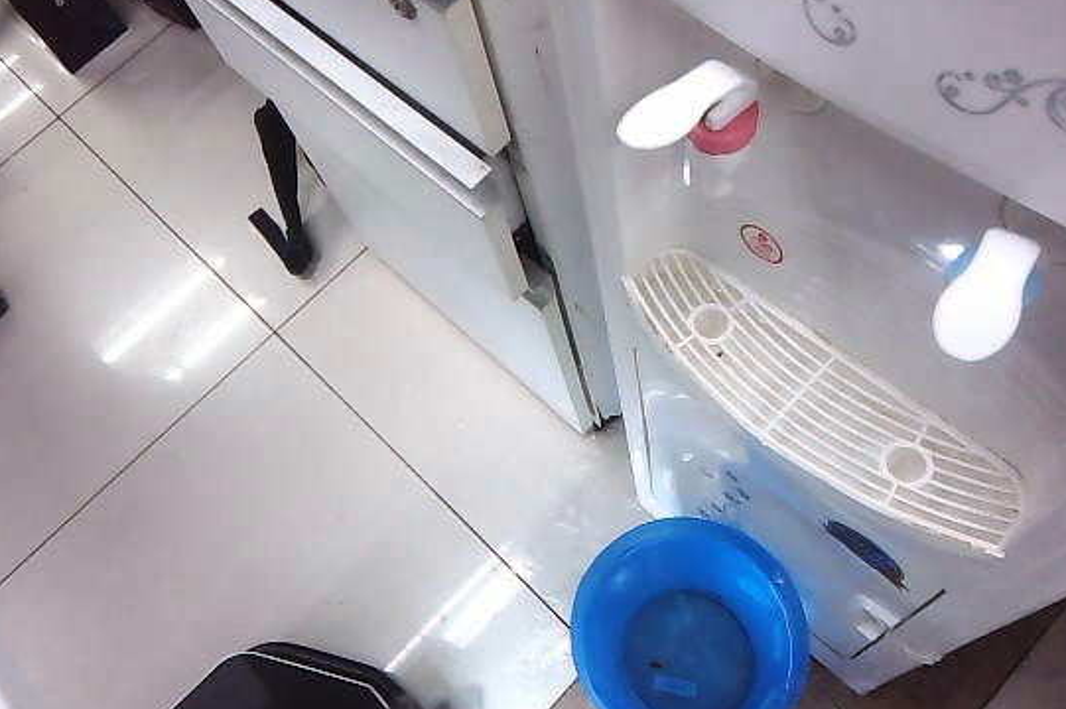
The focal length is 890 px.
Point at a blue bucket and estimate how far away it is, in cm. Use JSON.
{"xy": [688, 615], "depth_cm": 91.5}
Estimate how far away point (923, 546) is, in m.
0.48
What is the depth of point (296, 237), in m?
1.32
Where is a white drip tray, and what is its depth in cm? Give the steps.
Pixel: (785, 383)
Edge pixels: (629, 278), (1005, 535)
Apparent size = sqrt((1005 - 629)**2 + (535 - 278)**2) = 455 px
True size ~ 22.4 cm
Distance from the camera = focal length * true size / apparent size = 890 * 22.4 / 455 = 43.8 cm
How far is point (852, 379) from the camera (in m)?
0.46
